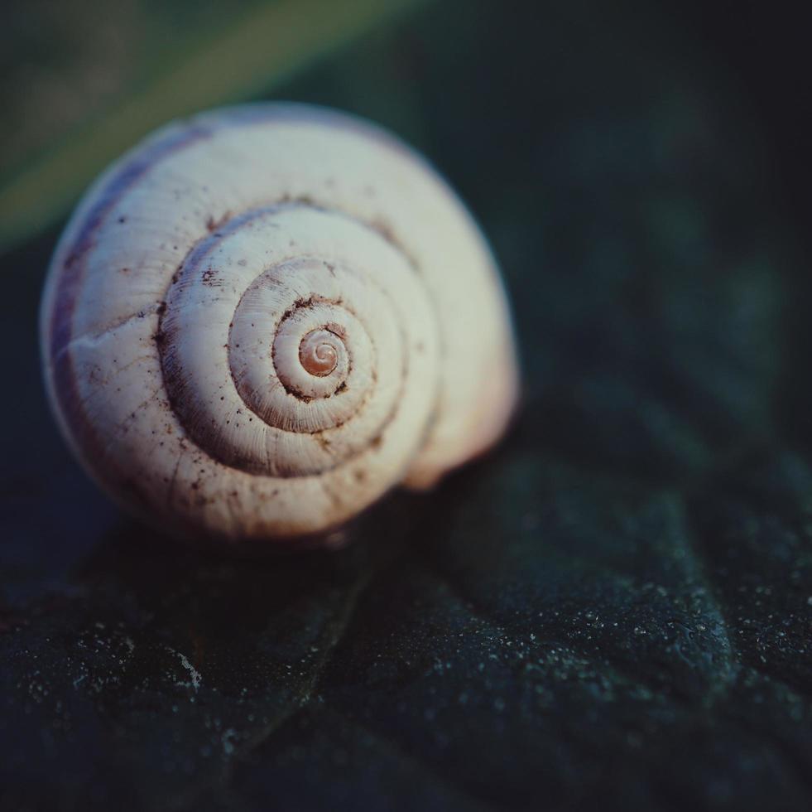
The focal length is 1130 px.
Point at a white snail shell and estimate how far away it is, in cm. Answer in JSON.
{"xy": [273, 326], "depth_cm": 3.5}
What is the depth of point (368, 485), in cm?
3.8
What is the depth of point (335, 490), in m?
0.037
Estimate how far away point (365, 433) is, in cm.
3.7
